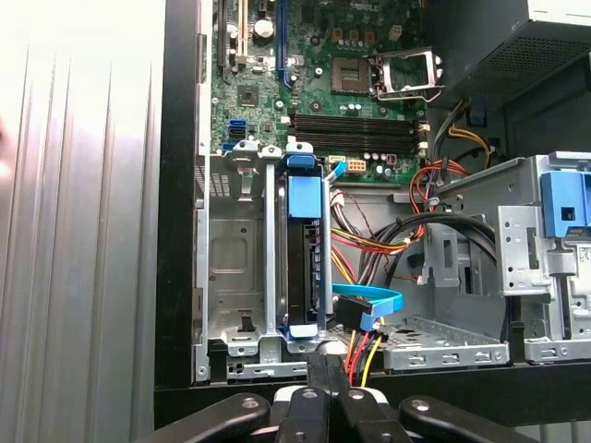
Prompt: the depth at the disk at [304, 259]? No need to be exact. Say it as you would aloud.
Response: Twenty-three centimetres

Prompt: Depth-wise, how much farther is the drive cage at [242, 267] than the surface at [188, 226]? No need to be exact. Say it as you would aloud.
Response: Seventeen centimetres

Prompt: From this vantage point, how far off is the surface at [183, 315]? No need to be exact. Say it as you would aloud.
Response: Twenty centimetres

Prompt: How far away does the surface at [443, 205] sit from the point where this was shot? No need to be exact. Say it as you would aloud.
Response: Thirty-six centimetres

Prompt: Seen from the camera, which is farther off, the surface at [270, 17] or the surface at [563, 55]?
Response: The surface at [270, 17]

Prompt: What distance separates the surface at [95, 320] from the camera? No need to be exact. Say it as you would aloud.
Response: Thirty-five centimetres

